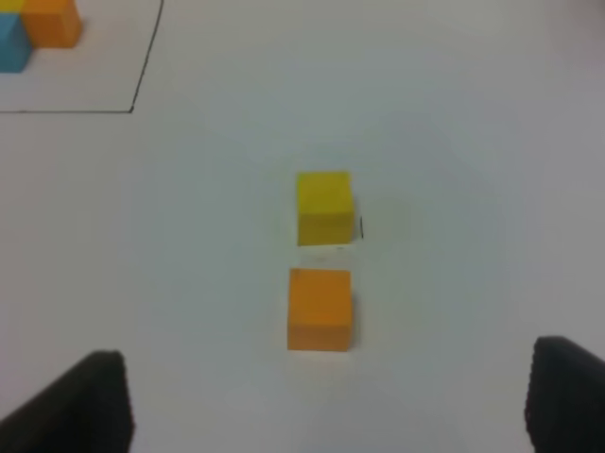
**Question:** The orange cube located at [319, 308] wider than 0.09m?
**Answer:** No.

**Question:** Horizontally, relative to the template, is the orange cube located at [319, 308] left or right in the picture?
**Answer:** right

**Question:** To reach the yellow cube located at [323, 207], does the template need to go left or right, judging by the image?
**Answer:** right

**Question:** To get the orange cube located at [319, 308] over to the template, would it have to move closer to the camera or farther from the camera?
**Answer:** farther

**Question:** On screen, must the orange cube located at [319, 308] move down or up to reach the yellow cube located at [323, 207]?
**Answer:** up

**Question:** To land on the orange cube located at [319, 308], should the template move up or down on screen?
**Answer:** down

